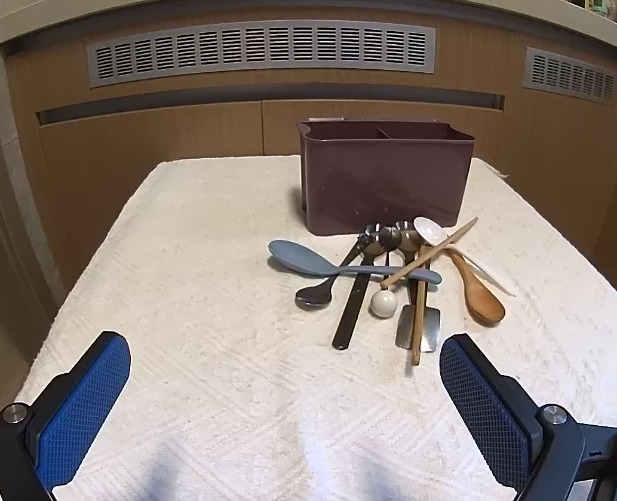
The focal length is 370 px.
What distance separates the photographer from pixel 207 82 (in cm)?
51.1

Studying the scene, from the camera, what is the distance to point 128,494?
14.5 cm

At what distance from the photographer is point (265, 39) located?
48.1 cm

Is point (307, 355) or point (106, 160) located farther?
point (106, 160)

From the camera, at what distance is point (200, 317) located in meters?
0.27

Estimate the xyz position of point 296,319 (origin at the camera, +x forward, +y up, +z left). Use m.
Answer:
(0.269, -0.051, 0.008)

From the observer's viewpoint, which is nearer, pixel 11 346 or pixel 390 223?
pixel 390 223

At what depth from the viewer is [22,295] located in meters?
0.58

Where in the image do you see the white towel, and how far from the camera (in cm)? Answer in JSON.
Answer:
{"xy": [221, 418], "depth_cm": 19.5}

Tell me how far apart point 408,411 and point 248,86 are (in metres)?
0.50

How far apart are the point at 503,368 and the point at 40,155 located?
766 millimetres

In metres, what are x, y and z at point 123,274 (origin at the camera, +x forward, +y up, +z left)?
(0.303, -0.024, 0.167)

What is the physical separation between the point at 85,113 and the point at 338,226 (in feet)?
1.61

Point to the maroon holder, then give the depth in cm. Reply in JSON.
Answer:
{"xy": [386, 174], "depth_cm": 34.1}

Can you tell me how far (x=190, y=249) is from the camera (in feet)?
1.12

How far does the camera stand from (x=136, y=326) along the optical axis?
0.821 feet

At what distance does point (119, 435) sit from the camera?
174mm

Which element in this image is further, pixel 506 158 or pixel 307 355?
pixel 506 158

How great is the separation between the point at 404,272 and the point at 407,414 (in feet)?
0.41
